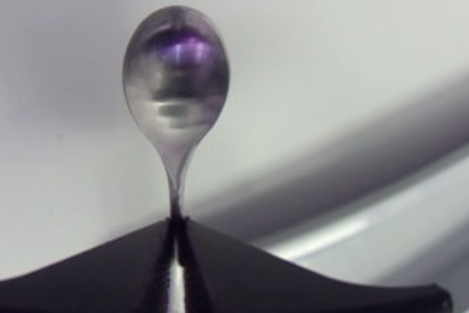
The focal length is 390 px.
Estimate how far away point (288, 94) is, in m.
0.188
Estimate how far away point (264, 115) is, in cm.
18.7
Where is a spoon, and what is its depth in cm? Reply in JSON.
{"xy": [175, 70], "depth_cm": 9.2}
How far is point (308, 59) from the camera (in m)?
0.189
